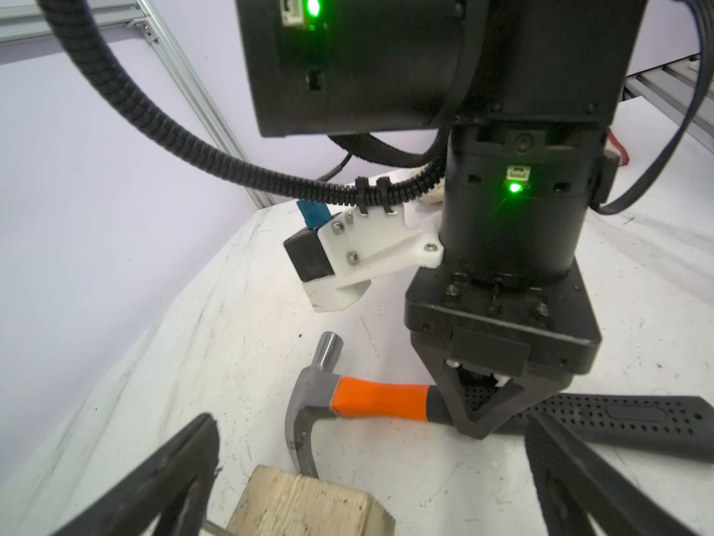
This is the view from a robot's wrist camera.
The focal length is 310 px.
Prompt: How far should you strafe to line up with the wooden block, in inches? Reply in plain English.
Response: The lateral shift required before the jaws line up with the wooden block is 1.9 inches to the left.

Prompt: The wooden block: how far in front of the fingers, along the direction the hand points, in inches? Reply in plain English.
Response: Only counting the approach direction, the wooden block is forward of the fingertip plane by 1.2 inches.

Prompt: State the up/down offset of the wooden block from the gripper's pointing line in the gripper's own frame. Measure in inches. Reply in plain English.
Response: In the wrist view, the vertical jog that puts the tool tip in line with the wooden block is 3.8 inches down.

